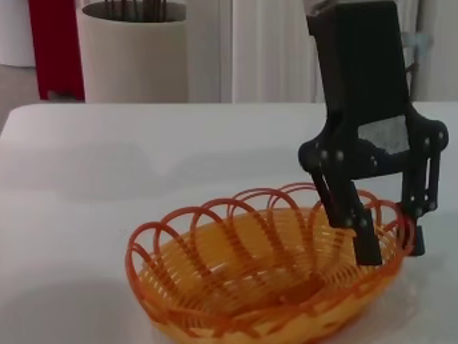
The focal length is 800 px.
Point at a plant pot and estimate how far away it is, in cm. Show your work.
Position in the image: (135, 62)
Endpoints: (81, 52), (185, 52)
Size in pixels = 185 - 81 = 104 px
Actual size: about 28.6 cm
Depth = focal length * actual size / size in pixels = 800 * 28.6 / 104 = 220.0 cm
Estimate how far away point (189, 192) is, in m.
0.62
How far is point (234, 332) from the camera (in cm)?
39.2
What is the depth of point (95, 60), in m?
2.27
